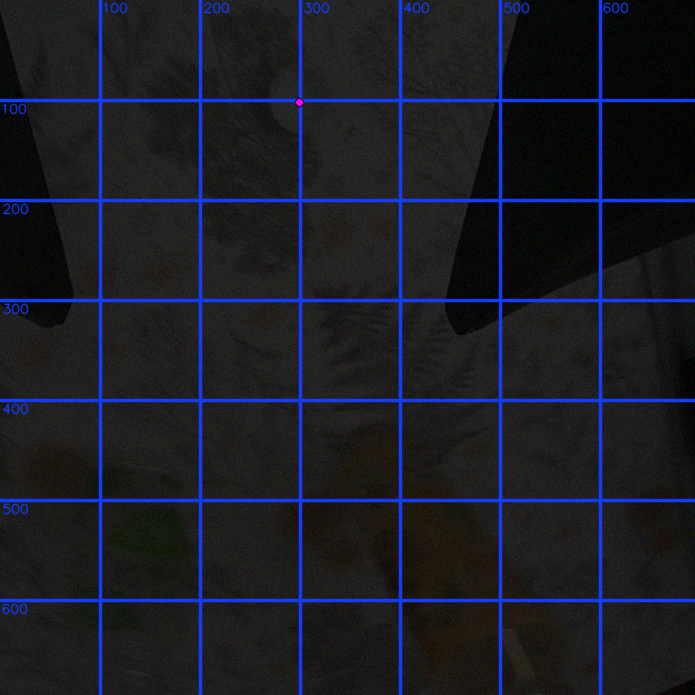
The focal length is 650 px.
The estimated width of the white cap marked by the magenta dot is 3 centimeters.
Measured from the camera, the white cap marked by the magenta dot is 32 centimeters away.
